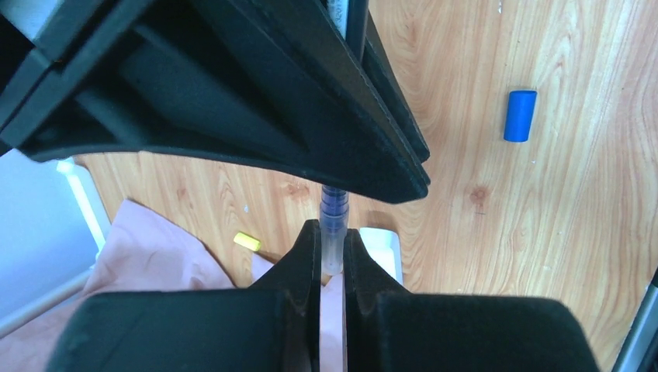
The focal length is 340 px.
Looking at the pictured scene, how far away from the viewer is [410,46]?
235 mm

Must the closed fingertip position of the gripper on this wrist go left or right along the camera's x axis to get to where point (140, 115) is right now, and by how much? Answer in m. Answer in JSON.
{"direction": "left", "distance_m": 0.047}

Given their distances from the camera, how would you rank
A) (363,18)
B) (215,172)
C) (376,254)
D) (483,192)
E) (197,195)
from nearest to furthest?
(363,18)
(483,192)
(376,254)
(215,172)
(197,195)

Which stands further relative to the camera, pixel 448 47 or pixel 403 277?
pixel 403 277

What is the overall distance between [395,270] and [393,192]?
0.215 metres

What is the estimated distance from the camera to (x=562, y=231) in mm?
238

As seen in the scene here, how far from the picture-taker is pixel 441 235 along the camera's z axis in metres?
0.284

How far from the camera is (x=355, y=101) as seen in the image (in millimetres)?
76

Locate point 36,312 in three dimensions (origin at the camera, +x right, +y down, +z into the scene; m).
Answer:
(-0.427, 0.177, 0.474)

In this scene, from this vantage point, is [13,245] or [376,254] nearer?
[376,254]

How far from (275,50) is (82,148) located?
0.067 meters

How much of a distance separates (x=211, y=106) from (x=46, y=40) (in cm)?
3.1

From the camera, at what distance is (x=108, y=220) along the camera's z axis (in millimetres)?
544

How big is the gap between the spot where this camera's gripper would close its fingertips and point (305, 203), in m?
0.192

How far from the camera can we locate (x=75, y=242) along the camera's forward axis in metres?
0.559

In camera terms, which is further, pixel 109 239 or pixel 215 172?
pixel 109 239

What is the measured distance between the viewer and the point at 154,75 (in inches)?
2.86

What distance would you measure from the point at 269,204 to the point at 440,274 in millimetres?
186

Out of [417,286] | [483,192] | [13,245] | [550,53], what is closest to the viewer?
[550,53]

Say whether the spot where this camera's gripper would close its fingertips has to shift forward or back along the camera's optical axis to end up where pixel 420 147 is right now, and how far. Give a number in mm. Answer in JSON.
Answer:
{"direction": "back", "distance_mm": 44}

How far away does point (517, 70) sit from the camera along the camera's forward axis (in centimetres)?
21.1

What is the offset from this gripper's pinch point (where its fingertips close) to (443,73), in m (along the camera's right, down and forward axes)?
(0.076, -0.099, 0.083)

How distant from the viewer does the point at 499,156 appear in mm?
237

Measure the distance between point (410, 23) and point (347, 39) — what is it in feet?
0.576

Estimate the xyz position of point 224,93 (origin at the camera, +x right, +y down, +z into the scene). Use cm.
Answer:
(-2.5, -2.2, 7.5)

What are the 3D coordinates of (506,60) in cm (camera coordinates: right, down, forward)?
(10.9, -8.2, 21.2)

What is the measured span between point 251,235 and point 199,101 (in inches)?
13.25
